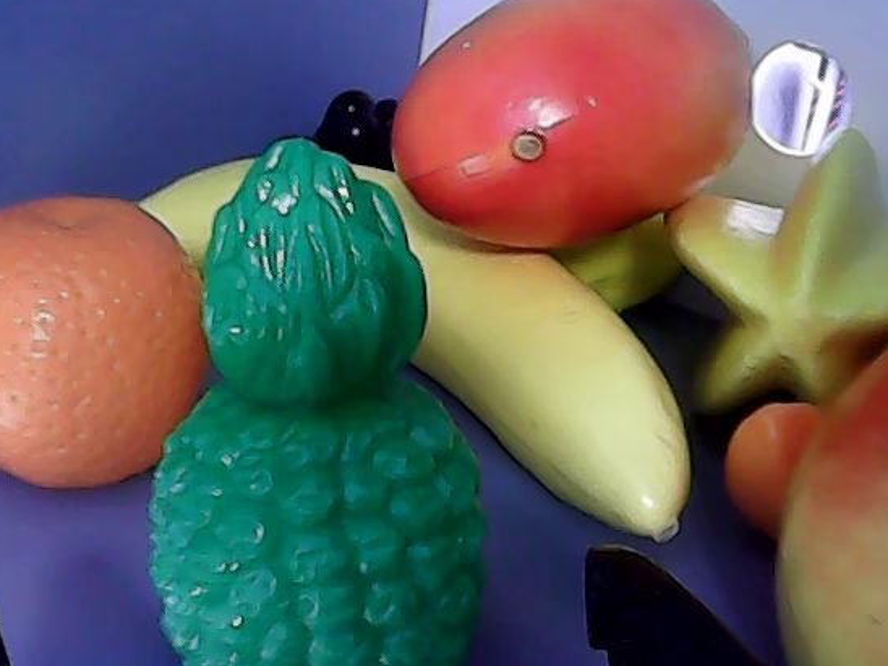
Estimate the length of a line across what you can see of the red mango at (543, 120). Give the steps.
Real size ≈ 7.9 cm
Edge pixels: (394, 120), (746, 120)
Size in the image = 746 − 394 = 352 px
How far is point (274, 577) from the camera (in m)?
0.12
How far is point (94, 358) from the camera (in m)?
0.17
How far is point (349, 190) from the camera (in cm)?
11.9
